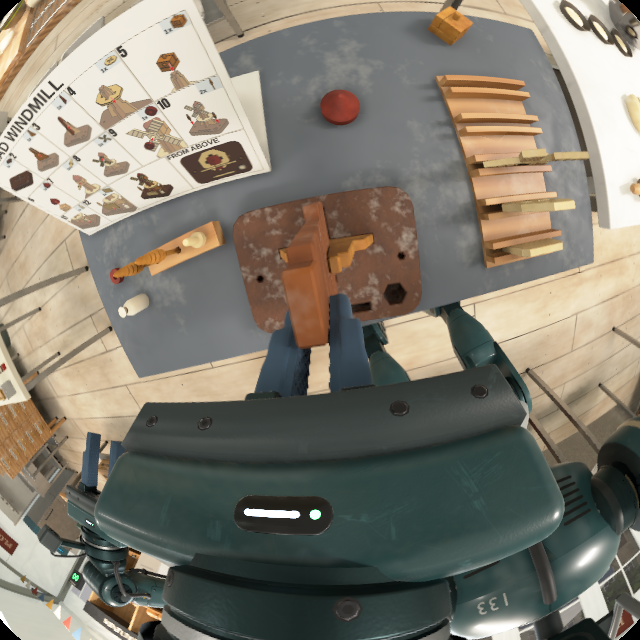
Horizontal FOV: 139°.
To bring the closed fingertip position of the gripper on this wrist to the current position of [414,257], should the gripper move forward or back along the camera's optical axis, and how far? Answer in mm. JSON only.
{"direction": "forward", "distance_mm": 200}

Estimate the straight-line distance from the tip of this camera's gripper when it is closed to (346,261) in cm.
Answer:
6.4

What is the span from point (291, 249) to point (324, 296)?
2.8 cm

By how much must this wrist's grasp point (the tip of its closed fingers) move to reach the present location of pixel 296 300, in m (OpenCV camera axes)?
(-0.009, -0.003, -0.056)

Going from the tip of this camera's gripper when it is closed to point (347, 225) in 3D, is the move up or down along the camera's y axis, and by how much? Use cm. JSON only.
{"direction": "up", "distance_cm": 12.4}

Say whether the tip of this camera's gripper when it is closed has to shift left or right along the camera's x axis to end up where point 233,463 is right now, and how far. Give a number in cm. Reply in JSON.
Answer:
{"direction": "left", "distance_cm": 2.1}

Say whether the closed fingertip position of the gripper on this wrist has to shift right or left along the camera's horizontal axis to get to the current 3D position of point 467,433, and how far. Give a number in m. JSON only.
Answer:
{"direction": "right", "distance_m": 0.031}

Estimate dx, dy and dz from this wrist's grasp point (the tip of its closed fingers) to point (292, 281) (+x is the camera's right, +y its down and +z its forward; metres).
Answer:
(-0.010, -0.009, -0.059)

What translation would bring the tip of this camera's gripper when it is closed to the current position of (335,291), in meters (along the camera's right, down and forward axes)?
(0.014, -0.022, 0.093)

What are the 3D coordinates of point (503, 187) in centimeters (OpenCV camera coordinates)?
(30.4, -22.0, 32.5)

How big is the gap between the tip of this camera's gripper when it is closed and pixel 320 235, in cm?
4.9

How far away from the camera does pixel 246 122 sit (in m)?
0.247

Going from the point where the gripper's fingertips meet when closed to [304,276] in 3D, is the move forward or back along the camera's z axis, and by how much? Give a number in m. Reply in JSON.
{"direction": "back", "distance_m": 0.060}

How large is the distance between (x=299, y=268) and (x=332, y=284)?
0.390 ft

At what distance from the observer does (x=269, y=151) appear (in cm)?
34.1

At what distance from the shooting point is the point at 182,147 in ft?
0.862

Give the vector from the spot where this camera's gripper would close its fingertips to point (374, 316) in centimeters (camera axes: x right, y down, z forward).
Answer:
(8.1, -0.1, 23.6)

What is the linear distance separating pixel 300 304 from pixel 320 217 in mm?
120

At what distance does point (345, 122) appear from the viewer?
0.310 meters

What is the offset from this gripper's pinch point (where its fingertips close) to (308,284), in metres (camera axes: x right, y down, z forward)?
(-0.005, -0.008, -0.059)
